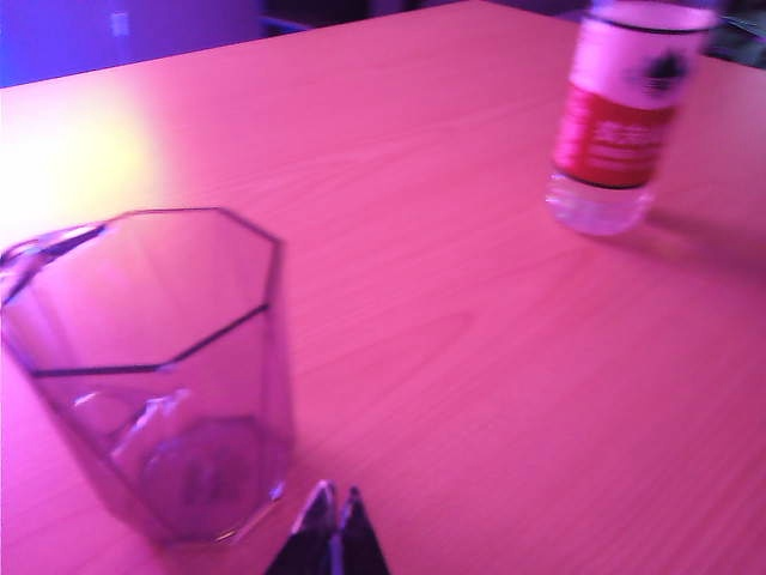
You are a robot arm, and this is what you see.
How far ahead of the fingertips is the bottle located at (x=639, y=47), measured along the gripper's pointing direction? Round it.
about 25 cm
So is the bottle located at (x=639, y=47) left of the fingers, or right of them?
right
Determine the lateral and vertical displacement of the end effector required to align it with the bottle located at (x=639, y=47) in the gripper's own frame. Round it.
right by 14 cm; up by 5 cm
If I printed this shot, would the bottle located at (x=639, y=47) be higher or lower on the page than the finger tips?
higher
